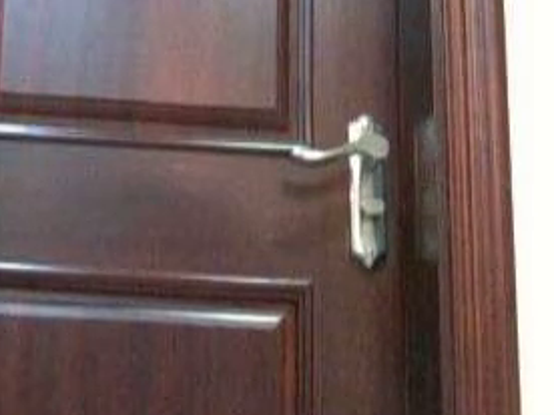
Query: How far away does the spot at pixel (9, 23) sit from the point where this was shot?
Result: 32.7 inches
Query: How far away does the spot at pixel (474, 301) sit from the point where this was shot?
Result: 29.3 inches
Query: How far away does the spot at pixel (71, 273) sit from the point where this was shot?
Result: 30.5 inches
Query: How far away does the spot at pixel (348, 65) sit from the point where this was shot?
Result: 35.9 inches
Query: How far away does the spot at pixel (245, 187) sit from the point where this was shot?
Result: 33.3 inches
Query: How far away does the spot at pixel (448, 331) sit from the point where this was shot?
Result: 29.4 inches
